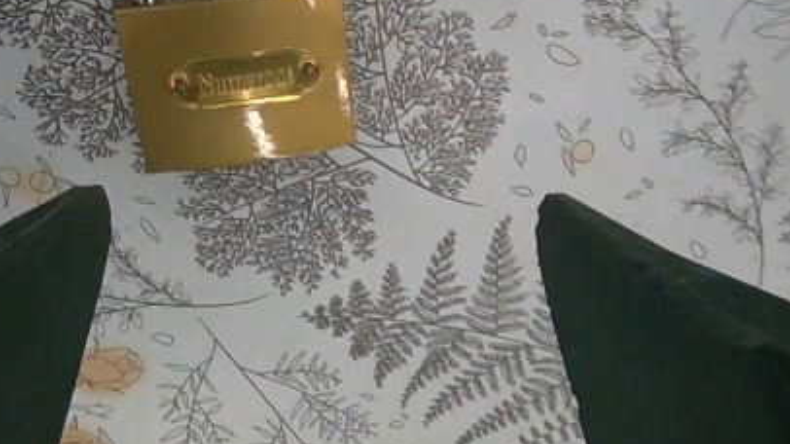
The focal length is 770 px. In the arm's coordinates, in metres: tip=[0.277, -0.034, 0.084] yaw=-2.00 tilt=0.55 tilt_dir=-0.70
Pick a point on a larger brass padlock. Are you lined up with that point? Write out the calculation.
Larger brass padlock: pixel (236, 82)
Spot straight below the gripper: (290, 120)
Error right in the image ≈ -0.014 m
Error up in the image ≈ 0.010 m
Image right, in the arm's axes = (cos(yaw), sin(yaw)) = (cos(-2.00), sin(-2.00)) = (-0.416, -0.909)
Image up, in the arm's axes = (-sin(yaw), cos(yaw)) = (0.909, -0.416)
Move = error right × image right + error up × image up = -0.014 × (-0.416, -0.909) + 0.010 × (0.909, -0.416) = (0.015, 0.009) m
Goal = tip + move = (0.277, -0.034) + (0.015, 0.009) = (0.292, -0.025) m
Distance to move = √(0.015² + 0.009²) = 0.017 m
Lined up (within 0.02 m)? 0.017 < 0.02, so yes
